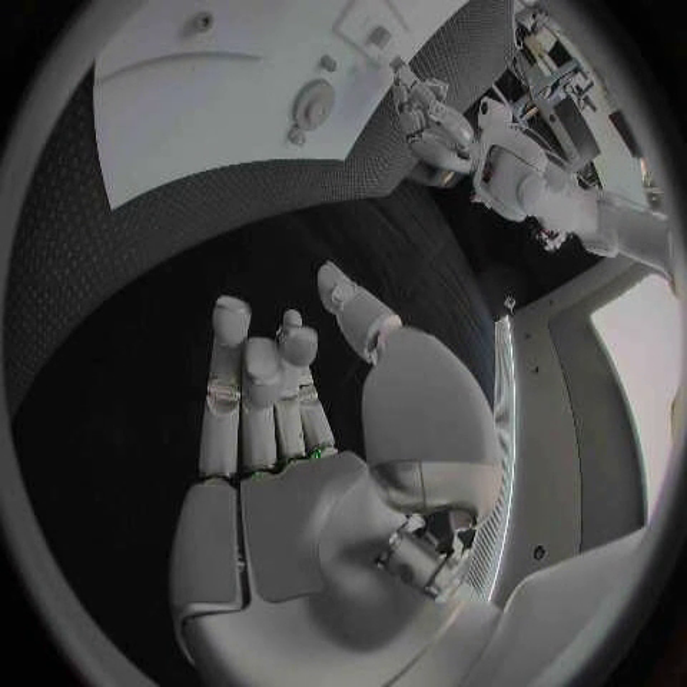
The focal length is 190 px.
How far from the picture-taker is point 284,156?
0.24 metres

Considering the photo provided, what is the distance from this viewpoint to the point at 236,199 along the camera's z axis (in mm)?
247

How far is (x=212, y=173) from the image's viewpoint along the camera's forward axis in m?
0.18

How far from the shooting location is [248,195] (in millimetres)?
258

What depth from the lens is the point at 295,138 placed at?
205 millimetres

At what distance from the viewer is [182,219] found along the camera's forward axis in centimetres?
19.1

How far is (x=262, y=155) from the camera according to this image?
0.21 metres

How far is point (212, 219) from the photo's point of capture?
0.24 m

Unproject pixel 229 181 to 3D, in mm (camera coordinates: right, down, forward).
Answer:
(-152, -182, 209)

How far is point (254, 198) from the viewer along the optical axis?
0.895 feet

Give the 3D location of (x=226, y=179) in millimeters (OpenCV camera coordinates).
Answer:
(-153, -180, 203)

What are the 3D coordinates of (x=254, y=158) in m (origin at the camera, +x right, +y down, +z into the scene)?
(-0.114, -0.202, 0.202)
